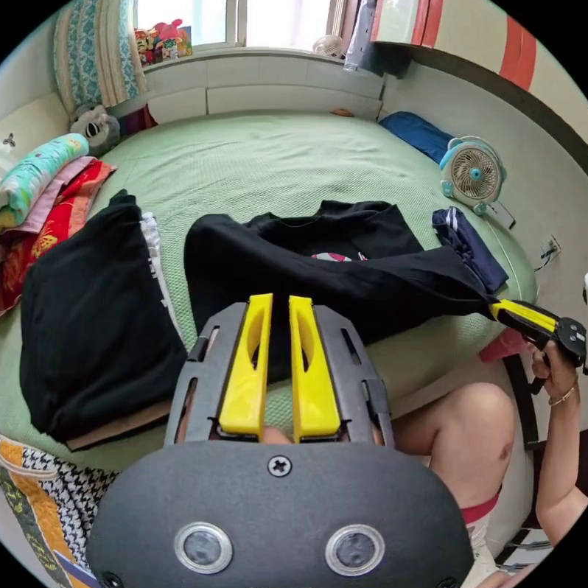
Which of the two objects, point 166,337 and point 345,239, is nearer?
point 166,337

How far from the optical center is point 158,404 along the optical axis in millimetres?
288

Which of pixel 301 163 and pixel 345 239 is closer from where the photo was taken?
pixel 345 239

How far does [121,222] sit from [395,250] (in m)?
0.702

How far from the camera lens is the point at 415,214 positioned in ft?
2.335

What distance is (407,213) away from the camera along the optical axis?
2.318 feet

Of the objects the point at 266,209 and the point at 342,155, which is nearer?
the point at 266,209

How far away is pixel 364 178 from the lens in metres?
0.805

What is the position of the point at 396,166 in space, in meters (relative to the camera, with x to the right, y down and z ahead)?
(0.579, -0.724, 0.969)

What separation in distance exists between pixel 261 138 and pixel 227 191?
0.642 meters

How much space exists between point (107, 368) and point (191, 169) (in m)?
0.850

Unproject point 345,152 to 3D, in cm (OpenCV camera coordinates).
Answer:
(28.3, -77.0, 97.2)

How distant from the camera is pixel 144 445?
0.287 m

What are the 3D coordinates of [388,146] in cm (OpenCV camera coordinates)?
(67.1, -104.7, 117.4)

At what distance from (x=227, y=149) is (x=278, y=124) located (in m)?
0.603

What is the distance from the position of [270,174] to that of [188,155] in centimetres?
50.0

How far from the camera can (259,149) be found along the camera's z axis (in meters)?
0.902

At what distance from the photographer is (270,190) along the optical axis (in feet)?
2.218

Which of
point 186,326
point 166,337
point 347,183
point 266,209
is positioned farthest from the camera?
point 347,183

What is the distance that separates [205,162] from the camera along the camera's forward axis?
78.5cm

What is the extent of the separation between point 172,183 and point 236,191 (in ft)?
1.007

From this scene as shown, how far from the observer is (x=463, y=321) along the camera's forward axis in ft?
1.536

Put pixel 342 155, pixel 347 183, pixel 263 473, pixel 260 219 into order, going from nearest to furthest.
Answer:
1. pixel 263 473
2. pixel 260 219
3. pixel 347 183
4. pixel 342 155
